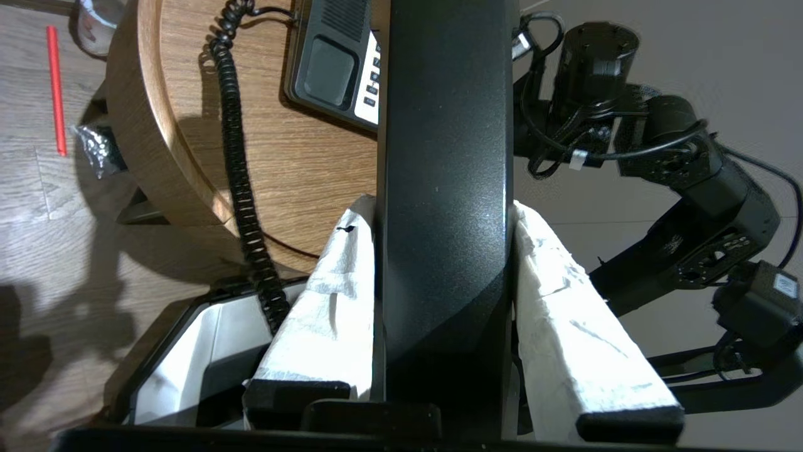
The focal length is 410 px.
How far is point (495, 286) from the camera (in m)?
0.115
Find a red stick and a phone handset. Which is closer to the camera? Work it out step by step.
Red stick: at (56, 87), depth ≈ 74.6 cm
Phone handset: at (445, 188), depth ≈ 11.9 cm
Depths: 11.9 < 74.6
Closer to the camera: phone handset
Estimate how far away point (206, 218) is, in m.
0.353
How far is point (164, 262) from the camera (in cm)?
86.8
